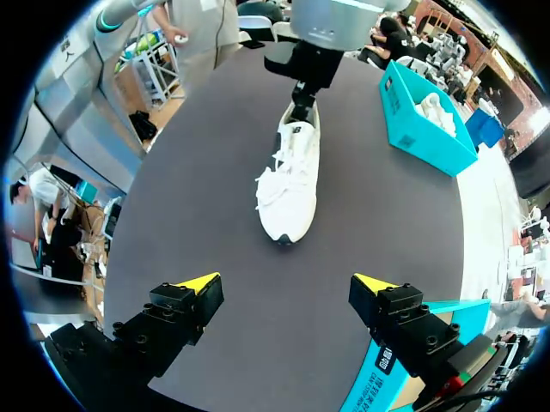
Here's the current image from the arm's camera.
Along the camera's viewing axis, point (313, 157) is 0.301 meters out.
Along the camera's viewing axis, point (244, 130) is 0.405 meters out.
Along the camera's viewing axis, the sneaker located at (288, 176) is 0.286 meters out.
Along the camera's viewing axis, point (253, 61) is 0.530 meters out.
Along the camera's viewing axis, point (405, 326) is 0.048 meters out.
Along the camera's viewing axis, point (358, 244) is 0.338 meters out.
